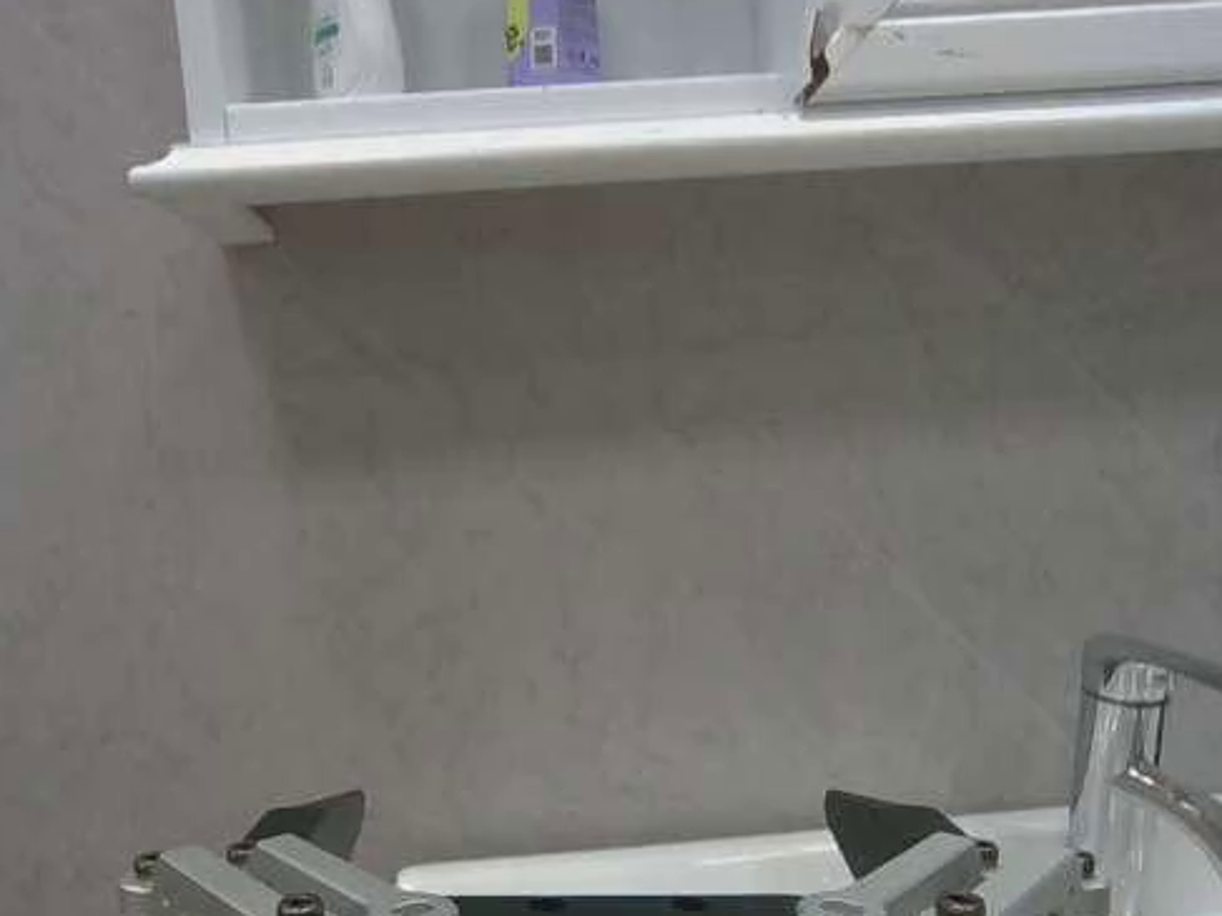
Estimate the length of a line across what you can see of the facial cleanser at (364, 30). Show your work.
True size ≈ 4.0 cm
Edges: (312, 33), (397, 29)
Size in the image = √((397 − 312)² + (33 − 29)²) = 85 px
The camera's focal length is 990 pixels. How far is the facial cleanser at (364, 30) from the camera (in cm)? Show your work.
Depth = focal length × true size / size in the image = 990 × 4.0 / 85 = 46.6 cm
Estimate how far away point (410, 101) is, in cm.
44.4
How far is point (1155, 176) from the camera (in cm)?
55.1
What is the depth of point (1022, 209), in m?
0.55
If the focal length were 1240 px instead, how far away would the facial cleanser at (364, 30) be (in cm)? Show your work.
Depth = focal length × true size / size in the image = 1240 × 4.0 / 85 = 58.4 cm
